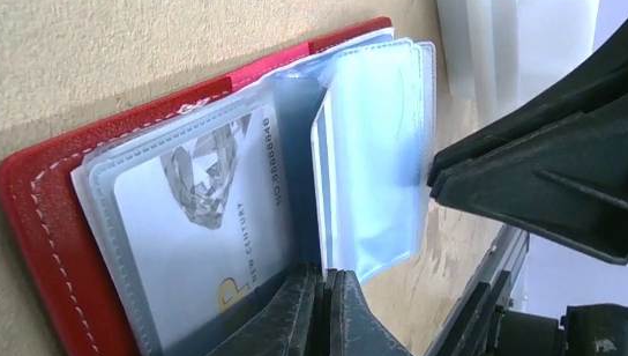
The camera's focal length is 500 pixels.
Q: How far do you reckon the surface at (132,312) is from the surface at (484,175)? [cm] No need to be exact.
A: 13 centimeters
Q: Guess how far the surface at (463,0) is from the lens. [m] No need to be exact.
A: 0.25 meters
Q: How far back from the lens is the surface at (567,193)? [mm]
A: 181 millimeters
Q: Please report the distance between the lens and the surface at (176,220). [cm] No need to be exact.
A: 11 centimeters
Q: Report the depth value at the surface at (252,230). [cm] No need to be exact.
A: 13 centimeters
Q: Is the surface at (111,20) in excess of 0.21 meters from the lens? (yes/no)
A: No
